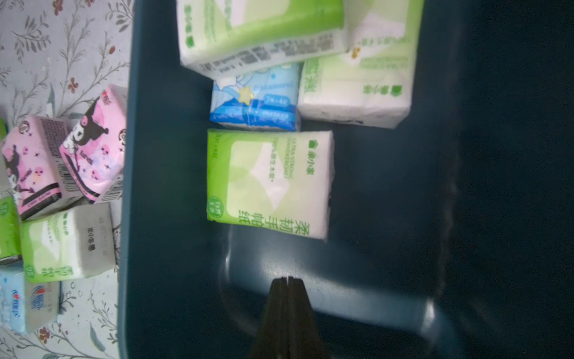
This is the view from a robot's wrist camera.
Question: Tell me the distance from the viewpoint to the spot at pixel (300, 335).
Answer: Approximately 6.3 cm

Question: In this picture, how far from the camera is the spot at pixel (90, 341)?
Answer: Approximately 19.8 cm

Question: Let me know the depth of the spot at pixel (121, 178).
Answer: Approximately 16.1 cm

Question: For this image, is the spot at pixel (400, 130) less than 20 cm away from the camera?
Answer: Yes

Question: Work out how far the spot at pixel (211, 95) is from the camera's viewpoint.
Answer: Approximately 12.1 cm

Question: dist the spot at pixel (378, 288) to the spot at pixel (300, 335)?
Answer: Approximately 8.4 cm

